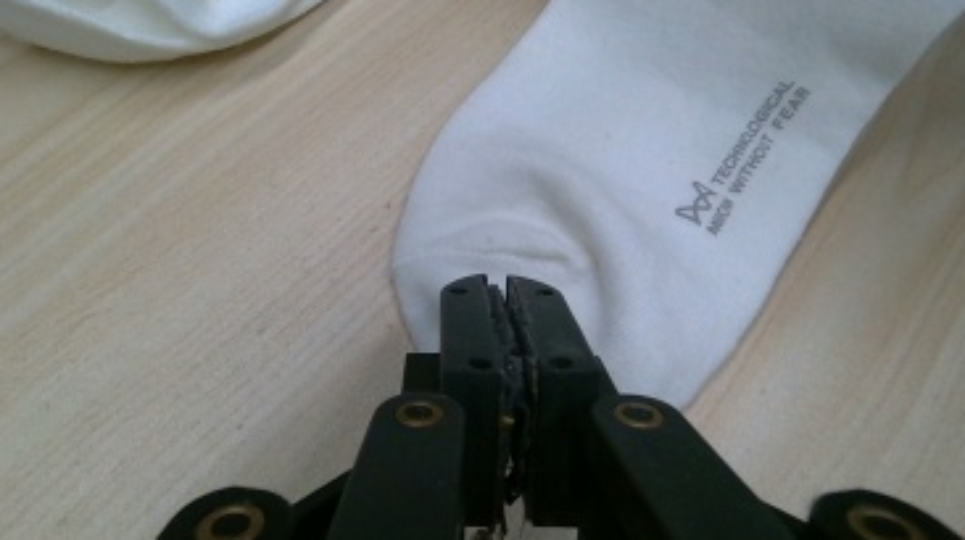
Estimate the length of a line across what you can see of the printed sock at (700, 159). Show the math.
Real size ≈ 8.4 cm
Edges: (527, 35), (803, 234)
Apparent size = √((803 − 527)² + (234 − 35)²) = 340 px
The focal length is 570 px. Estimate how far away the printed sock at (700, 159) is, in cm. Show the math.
Distance = focal length × real size ÷ apparent size = 570 × 8.4 ÷ 340 = 14.1 cm
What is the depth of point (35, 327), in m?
0.113
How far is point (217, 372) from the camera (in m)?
0.111
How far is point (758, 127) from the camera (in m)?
0.143
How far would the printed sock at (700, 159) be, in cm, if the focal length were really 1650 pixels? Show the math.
Distance = focal length × real size ÷ apparent size = 1650 × 8.4 ÷ 340 = 40.8 cm
